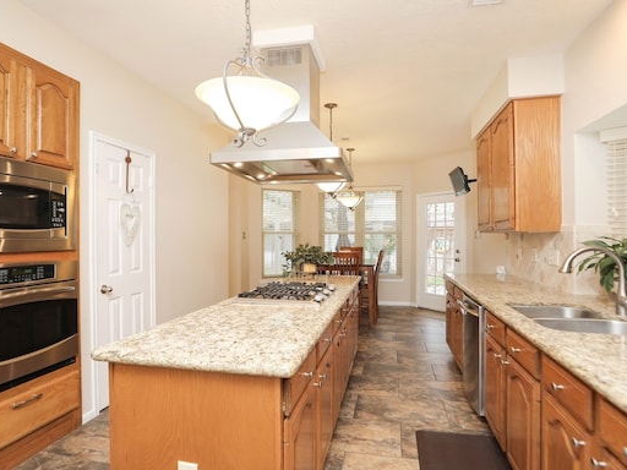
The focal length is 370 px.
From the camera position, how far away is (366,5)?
2.14 meters

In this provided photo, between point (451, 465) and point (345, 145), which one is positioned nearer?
point (451, 465)

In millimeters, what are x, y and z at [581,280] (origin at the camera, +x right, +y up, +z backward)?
(1802, -310, -2536)

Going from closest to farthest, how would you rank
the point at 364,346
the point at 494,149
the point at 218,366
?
the point at 218,366 → the point at 494,149 → the point at 364,346

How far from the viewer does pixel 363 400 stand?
2.90 meters

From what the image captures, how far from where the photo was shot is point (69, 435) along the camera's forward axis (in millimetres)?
2314

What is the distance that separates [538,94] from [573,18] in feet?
1.74

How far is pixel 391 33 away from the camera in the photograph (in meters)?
2.44

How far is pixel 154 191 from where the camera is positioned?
3.24 m

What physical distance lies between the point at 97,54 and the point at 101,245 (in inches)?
54.9

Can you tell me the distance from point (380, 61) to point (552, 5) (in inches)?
43.2

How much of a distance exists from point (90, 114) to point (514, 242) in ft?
12.8

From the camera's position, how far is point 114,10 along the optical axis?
216cm

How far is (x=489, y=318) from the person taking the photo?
2.35 m

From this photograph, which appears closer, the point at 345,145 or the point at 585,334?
the point at 585,334

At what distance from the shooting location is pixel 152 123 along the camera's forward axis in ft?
10.6

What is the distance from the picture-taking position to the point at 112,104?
2.74 metres

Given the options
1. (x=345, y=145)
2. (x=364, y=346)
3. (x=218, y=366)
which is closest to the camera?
(x=218, y=366)

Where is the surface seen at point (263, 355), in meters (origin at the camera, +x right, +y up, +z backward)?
(-0.18, -0.42, -1.28)

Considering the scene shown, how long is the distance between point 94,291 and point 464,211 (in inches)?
211

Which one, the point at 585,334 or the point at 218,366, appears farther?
the point at 585,334

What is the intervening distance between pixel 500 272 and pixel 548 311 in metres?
1.63

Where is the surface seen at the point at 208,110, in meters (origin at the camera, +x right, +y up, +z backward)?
(-1.11, 1.31, -3.82)
